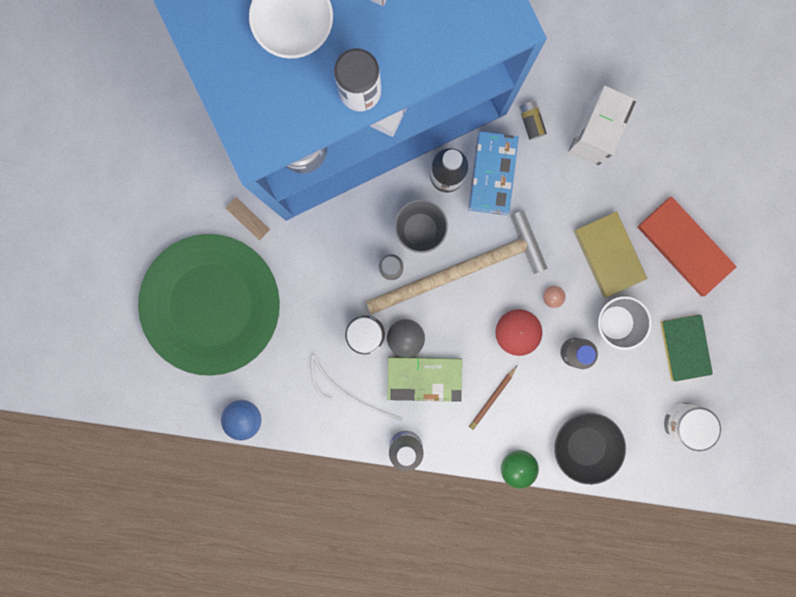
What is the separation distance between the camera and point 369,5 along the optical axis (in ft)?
5.178

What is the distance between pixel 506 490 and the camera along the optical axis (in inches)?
117.80

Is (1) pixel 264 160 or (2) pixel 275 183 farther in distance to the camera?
(2) pixel 275 183

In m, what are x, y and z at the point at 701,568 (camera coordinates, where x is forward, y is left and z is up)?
(2.989, -0.731, -0.650)

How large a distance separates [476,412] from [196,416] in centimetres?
49.1

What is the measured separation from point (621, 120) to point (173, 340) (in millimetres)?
849

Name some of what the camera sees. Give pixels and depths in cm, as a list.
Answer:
- block (247, 218): 216.2 cm
- bowl (590, 448): 216.7 cm

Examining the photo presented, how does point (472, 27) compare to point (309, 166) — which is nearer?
point (472, 27)

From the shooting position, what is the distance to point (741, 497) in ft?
7.117

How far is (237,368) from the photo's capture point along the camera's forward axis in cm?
215.4

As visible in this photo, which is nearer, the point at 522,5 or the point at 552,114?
the point at 522,5

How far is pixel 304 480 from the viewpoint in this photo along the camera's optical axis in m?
2.993

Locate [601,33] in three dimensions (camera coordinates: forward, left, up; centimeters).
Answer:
(218.0, -35.7, 46.6)

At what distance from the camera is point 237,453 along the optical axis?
2.994 meters

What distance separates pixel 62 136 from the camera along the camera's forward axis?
2.179 meters

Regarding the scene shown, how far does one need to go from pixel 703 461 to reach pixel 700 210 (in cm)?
43.9

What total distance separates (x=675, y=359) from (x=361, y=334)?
0.553 m

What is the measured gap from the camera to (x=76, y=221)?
217.8 cm
